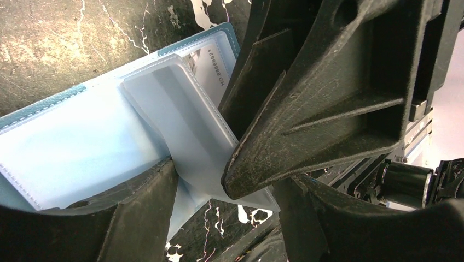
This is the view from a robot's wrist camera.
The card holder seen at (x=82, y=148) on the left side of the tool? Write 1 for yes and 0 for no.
1
